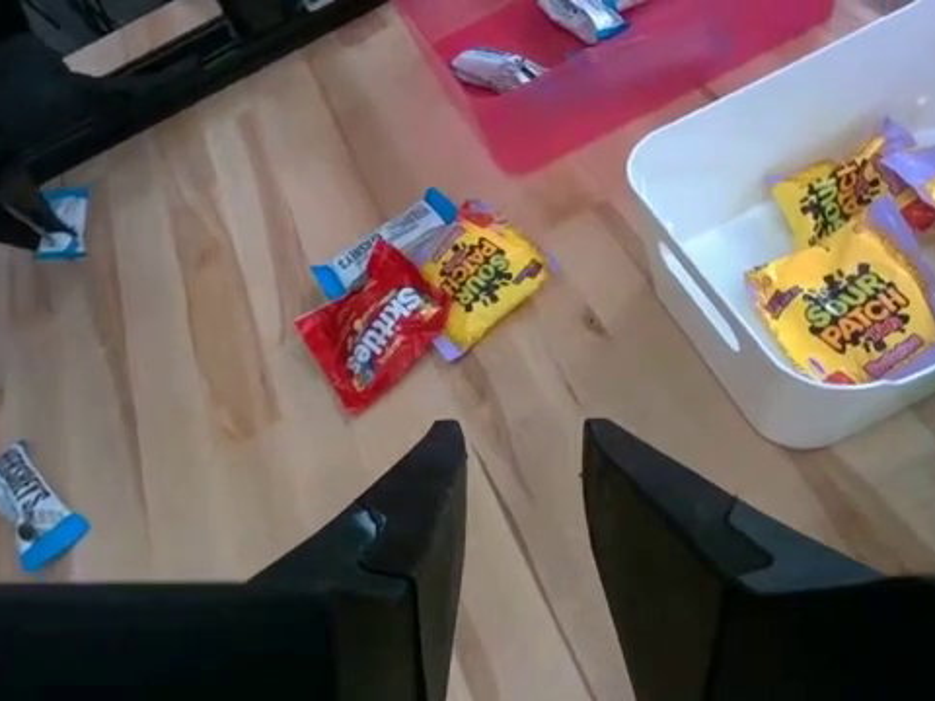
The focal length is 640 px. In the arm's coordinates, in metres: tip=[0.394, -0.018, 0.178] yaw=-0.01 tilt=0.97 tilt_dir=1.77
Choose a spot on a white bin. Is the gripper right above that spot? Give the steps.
White bin: pixel (871, 215)
Going straight down, the gripper lands at: (633, 628)
Gap right in the image ~ 0.128 m
Gap up in the image ~ 0.159 m
Image right, in the arm's axes = (cos(yaw), sin(yaw)) = (cos(-0.01), sin(-0.01)) = (1.000, -0.010)
Image up, in the arm's axes = (-sin(yaw), cos(yaw)) = (0.010, 1.000)
Move = gap right * image right + gap up * image up = 0.128 * (1.000, -0.010) + 0.159 * (0.010, 1.000) = (0.130, 0.158) m
New position = tip + move = (0.394, -0.018) + (0.130, 0.158) = (0.524, 0.140) m
Length of the move = sqrt(0.130**2 + 0.158**2) = 0.205 m
Lined up (within 0.02 m)? 0.205 >= 0.02, so no
